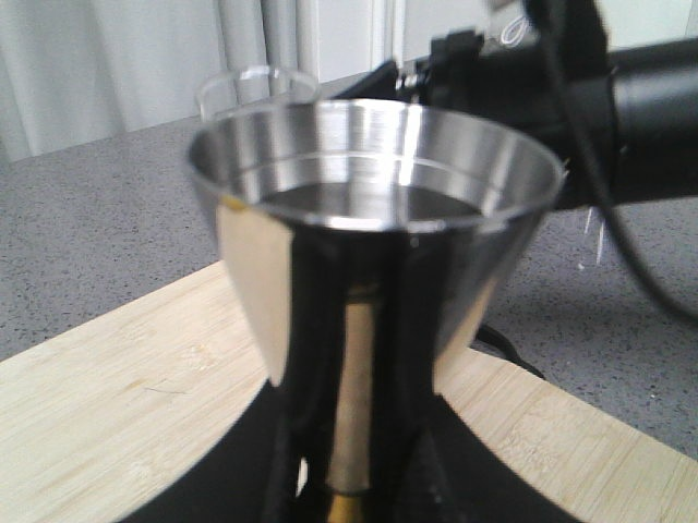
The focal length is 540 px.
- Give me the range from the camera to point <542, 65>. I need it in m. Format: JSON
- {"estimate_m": 0.189}
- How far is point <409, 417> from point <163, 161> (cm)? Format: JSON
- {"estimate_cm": 50.4}
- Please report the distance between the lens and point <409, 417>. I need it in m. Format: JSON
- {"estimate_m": 0.076}
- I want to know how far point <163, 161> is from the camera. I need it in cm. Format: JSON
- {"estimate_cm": 53.0}
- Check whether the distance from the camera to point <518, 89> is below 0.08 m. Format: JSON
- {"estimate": false}
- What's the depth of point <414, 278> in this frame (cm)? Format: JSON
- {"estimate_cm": 6.0}
